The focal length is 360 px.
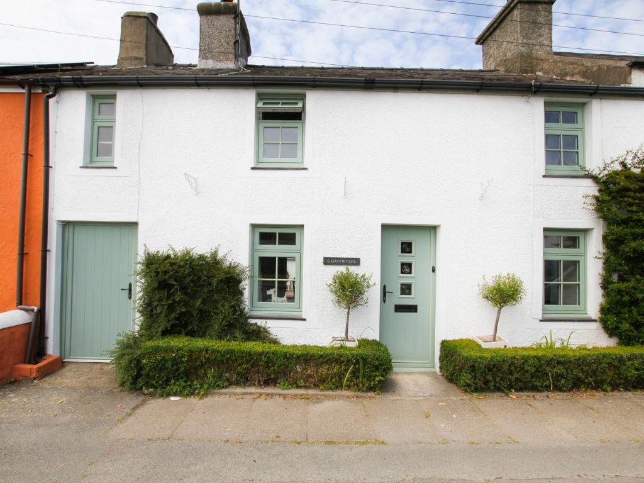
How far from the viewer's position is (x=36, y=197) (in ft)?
20.1

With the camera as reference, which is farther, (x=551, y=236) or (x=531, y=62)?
(x=531, y=62)

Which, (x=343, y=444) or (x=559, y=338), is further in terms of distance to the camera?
(x=559, y=338)

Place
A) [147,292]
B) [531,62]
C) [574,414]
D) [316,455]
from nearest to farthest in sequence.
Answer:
[316,455] → [574,414] → [147,292] → [531,62]

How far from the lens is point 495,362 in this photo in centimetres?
515

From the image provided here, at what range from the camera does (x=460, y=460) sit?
141 inches

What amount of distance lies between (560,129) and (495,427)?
522 cm

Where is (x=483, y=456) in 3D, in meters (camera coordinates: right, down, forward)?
(1.66, 2.21, 3.66)

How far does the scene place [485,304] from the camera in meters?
6.03

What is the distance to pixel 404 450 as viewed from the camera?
148 inches

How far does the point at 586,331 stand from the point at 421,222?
11.0 feet

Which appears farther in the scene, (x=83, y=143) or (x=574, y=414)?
(x=83, y=143)

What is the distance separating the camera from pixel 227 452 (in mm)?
3676

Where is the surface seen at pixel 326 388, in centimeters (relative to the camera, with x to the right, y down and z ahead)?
(6, 213, 516)

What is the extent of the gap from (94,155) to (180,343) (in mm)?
3814

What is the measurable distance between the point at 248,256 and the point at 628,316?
635cm

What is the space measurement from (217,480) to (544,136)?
703 centimetres

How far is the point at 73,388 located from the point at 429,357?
562cm

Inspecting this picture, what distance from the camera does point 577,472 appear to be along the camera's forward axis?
3.40m

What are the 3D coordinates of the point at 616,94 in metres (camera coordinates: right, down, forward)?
(5.08, -2.55, 6.14)

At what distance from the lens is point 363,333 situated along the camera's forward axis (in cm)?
596

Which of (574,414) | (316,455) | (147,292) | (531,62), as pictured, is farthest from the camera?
(531,62)

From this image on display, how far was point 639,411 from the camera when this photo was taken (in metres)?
4.65
